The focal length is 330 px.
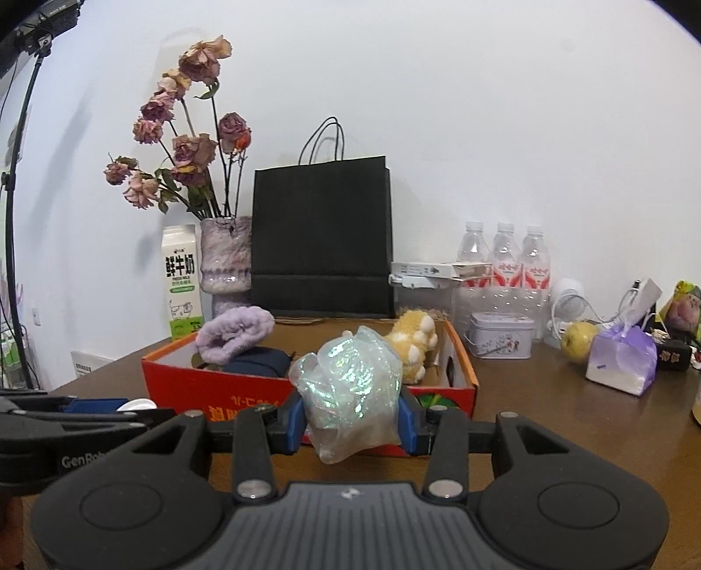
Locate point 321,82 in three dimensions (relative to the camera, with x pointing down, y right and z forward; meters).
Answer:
(-0.511, -0.066, 0.576)

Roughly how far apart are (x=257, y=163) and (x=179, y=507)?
2.392 feet

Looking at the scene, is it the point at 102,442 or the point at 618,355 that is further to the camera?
the point at 618,355

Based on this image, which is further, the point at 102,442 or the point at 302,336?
the point at 302,336

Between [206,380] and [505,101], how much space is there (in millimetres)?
712

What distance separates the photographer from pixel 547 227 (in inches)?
21.64

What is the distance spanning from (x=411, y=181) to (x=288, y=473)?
1.812ft

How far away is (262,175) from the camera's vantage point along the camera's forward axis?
546 mm

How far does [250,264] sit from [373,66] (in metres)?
0.500

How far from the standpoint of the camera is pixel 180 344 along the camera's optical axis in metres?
0.356

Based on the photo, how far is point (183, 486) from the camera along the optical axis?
0.051 meters

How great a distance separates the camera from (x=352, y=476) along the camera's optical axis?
9.35 inches

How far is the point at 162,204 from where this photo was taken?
0.529m

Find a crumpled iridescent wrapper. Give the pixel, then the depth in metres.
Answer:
(351, 390), 0.126 metres

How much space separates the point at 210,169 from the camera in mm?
616

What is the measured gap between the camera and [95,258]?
2.670ft

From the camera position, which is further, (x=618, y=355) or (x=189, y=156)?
(x=189, y=156)

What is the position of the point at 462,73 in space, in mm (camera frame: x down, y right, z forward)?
(-509, 232, 512)
